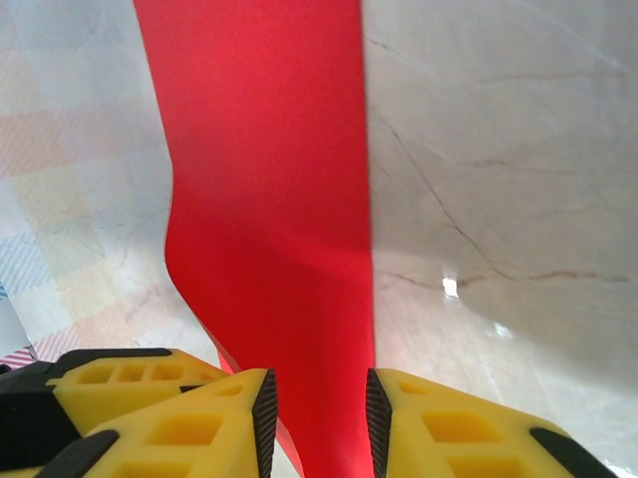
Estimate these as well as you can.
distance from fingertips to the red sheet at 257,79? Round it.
Approx. 9 centimetres.
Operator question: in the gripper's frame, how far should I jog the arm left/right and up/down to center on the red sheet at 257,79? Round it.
2 centimetres to the left; 6 centimetres up.
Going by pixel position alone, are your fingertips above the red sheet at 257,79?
No.
